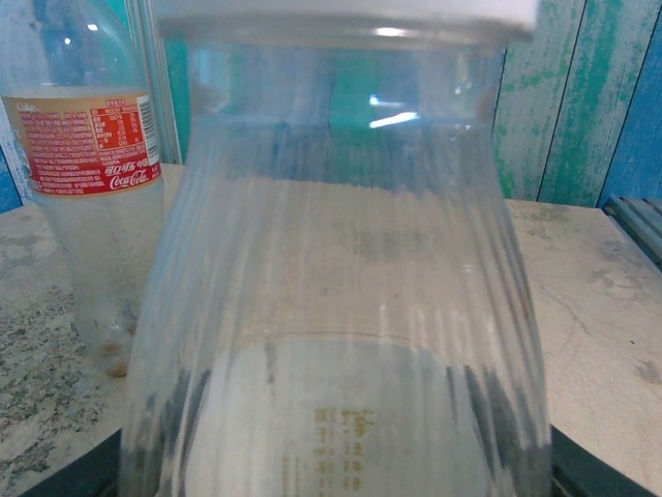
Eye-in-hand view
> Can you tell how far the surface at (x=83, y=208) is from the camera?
Roughly 196 mm from the viewpoint.
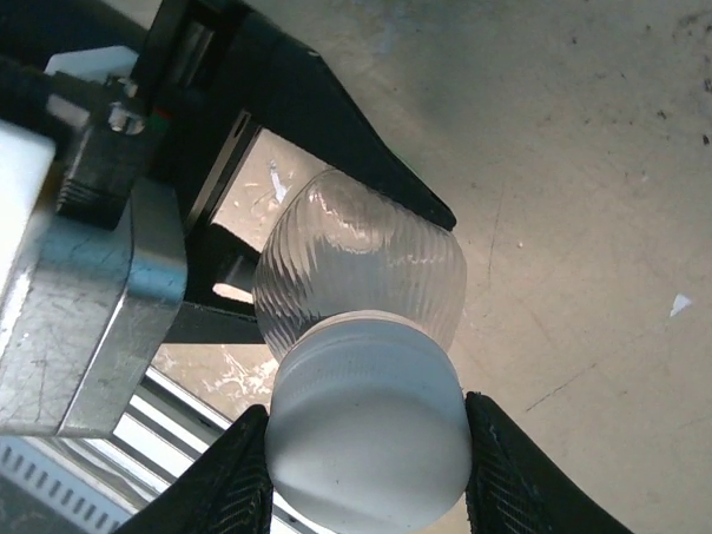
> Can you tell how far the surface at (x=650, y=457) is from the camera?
Roughly 285 mm from the viewpoint.
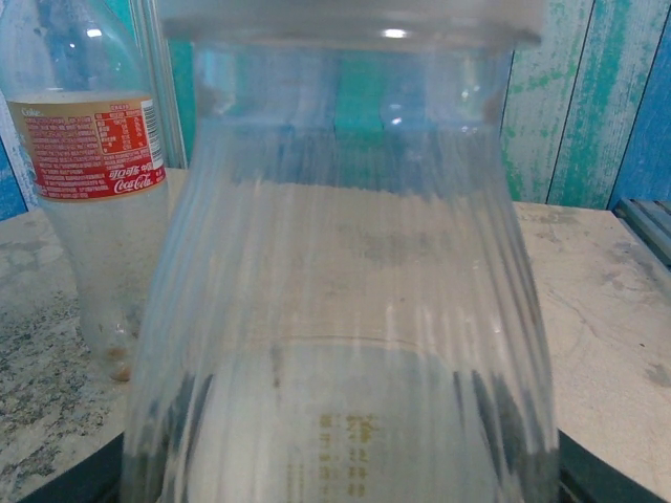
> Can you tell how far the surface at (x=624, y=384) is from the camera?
Roughly 251 mm from the viewpoint.
